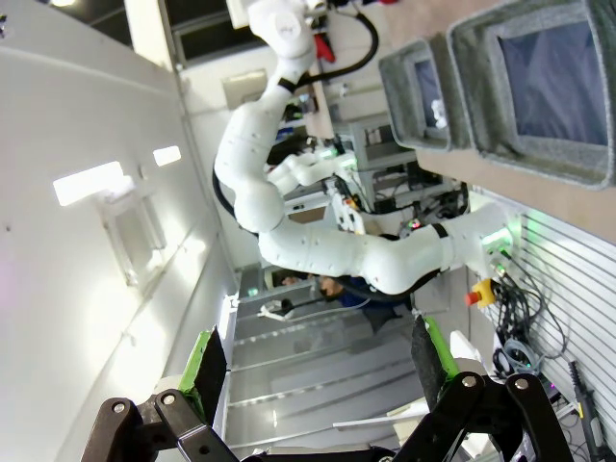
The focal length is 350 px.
Prompt: What's the camera depth reading for the spot at <308, 363> in m? Format: JSON
Response: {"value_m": 4.34}

Prompt: What depth does the camera see the spot at <129, 148> at in m? Format: JSON
Response: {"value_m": 3.13}

Prompt: How far is it from the spot at <129, 148> over to the spot at <377, 105> in m? Format: JSON
Response: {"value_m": 2.53}

